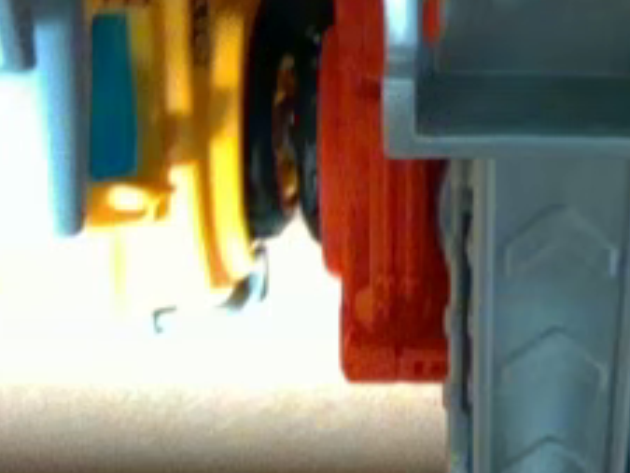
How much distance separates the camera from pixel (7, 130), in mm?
I'd say 89 mm.
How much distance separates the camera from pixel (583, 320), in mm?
I'd say 81 mm.
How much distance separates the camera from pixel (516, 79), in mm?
I'd say 79 mm.
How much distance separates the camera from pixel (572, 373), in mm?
I'd say 83 mm.
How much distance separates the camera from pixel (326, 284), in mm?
I'd say 159 mm.
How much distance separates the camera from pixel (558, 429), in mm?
I'd say 84 mm.
